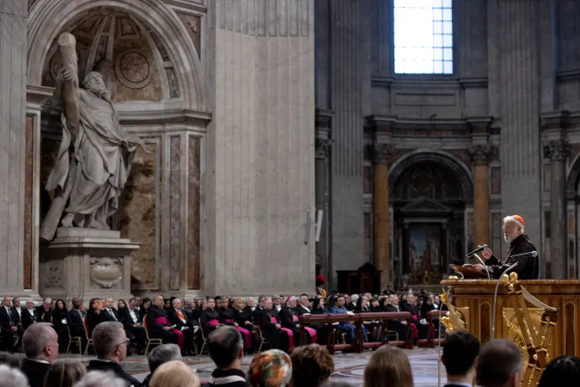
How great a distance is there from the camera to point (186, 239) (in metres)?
19.0

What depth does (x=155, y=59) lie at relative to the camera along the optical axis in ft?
63.3

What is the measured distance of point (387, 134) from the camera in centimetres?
2911

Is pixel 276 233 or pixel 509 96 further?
pixel 509 96

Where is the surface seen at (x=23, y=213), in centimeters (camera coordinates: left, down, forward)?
(413, 31, 1622)

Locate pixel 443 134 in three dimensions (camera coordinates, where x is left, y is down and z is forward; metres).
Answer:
(-4.37, -1.67, 29.72)

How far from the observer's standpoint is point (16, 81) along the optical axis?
1617cm

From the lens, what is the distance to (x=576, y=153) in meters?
28.2

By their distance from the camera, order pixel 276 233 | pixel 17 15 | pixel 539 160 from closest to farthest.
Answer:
pixel 17 15
pixel 276 233
pixel 539 160

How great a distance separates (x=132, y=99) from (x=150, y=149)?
3.25 ft

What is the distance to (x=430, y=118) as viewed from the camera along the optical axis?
1164 inches

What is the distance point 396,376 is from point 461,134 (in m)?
25.8

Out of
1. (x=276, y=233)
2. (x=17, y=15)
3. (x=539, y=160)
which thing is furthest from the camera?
(x=539, y=160)

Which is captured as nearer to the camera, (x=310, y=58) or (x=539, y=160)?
(x=310, y=58)

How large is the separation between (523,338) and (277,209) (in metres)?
11.2

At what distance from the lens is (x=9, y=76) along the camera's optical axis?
16094 mm

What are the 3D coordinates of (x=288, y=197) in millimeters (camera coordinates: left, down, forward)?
(32, 72, 19625)

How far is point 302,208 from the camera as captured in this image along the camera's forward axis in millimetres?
19750

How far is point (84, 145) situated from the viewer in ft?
58.5

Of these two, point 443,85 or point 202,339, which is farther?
point 443,85

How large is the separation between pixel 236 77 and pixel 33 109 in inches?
170

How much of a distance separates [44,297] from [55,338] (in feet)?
39.9

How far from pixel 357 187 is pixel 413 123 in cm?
274
